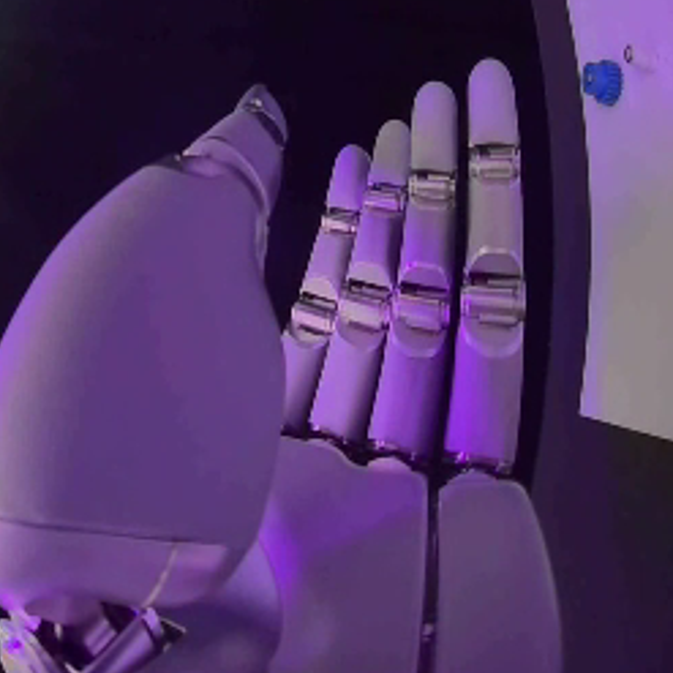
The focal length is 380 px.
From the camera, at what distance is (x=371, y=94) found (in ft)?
1.864

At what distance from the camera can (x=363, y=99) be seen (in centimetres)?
56.9

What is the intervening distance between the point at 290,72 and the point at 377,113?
171mm

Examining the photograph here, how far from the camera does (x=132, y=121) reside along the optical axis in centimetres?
60.0

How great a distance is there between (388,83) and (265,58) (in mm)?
231

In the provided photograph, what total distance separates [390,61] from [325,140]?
0.168 meters

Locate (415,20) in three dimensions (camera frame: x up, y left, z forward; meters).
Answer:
(0.437, -0.170, 0.569)

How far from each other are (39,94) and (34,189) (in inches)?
9.15

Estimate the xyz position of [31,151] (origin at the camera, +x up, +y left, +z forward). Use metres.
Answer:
(0.320, 0.703, 0.609)

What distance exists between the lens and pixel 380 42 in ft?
1.877

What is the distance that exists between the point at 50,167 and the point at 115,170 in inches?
7.76

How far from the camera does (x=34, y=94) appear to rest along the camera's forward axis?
0.623 m

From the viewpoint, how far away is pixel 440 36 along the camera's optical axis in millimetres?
563

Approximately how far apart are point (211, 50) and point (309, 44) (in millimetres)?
202

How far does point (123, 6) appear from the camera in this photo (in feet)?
2.048

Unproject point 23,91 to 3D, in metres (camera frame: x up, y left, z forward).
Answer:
(0.484, 0.802, 0.625)

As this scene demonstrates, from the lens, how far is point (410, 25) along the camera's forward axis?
1.865 feet

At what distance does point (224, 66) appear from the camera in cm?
59.4
